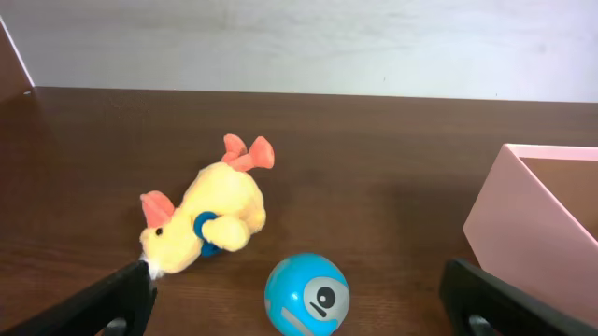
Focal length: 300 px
Is the yellow plush duck less than 10cm from where the fingers end?
=> nope
Find: distance between gripper tips and the blue ball.
=> roughly 10.2cm
